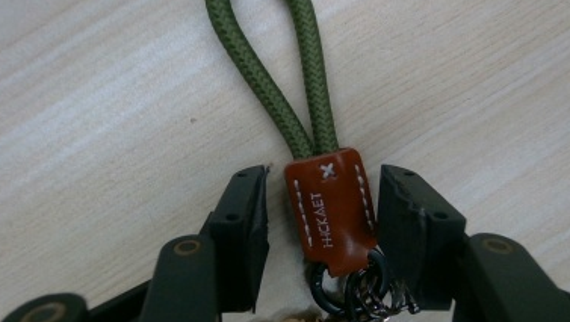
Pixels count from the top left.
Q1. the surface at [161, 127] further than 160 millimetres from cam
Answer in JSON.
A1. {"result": false}

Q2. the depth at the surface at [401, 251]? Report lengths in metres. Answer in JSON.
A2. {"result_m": 0.077}

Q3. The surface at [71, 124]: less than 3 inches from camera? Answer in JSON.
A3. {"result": false}

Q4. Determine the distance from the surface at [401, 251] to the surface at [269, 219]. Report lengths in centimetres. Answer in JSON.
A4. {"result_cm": 4.7}

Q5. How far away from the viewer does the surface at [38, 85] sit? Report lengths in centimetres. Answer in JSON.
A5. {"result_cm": 9.9}

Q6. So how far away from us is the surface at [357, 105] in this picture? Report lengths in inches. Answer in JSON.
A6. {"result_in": 4.3}

